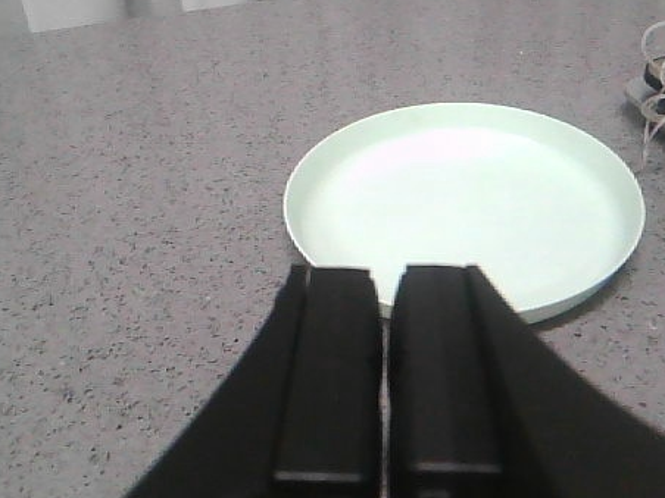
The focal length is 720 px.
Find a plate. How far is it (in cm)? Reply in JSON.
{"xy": [509, 191], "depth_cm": 39.8}
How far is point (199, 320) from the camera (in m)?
0.331
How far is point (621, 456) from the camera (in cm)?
6.8
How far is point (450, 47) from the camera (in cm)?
57.7
